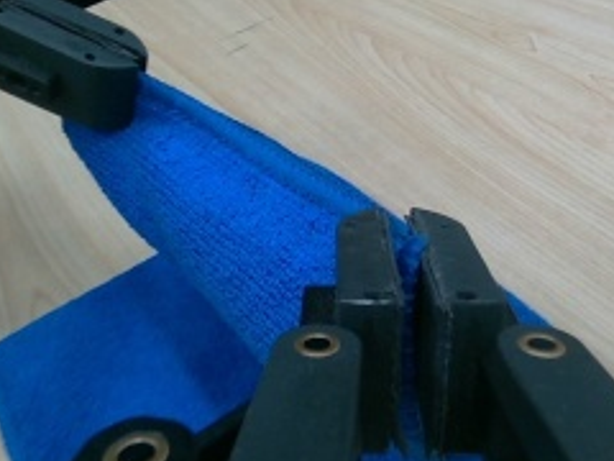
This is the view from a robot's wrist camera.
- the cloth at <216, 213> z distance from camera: 13.2 cm
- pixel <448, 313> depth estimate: 7.4 cm
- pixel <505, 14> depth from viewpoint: 33.9 cm
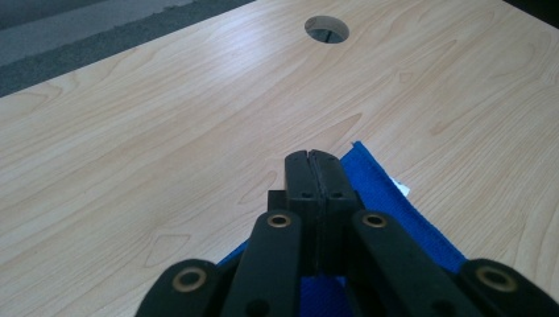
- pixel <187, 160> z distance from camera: 21.3 cm
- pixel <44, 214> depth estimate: 18.3 cm
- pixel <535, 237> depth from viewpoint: 20.6 cm
